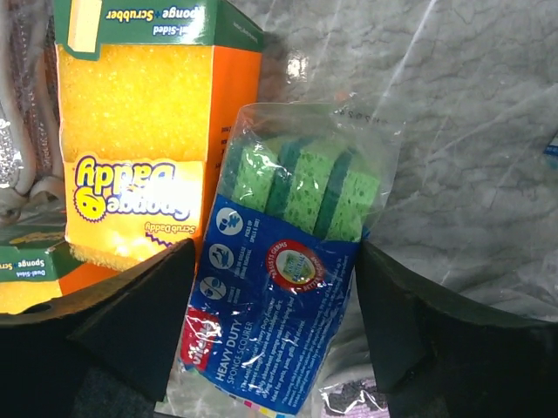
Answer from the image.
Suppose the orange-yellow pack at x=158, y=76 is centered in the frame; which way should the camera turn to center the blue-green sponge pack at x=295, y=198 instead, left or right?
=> right
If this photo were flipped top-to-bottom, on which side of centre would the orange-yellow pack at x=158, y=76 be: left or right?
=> left
